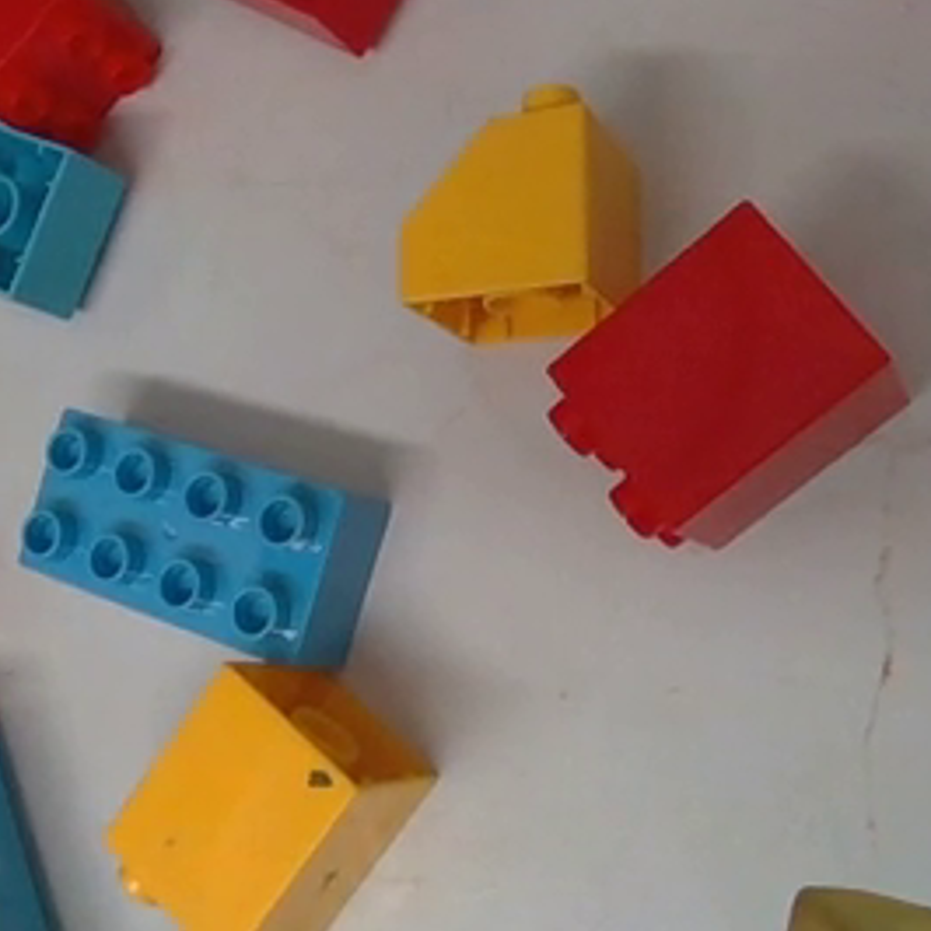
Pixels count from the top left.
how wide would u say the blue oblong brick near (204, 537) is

30 mm.

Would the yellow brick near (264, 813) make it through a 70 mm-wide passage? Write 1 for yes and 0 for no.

1

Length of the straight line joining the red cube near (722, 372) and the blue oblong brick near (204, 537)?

97 mm.

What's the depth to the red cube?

195 mm.

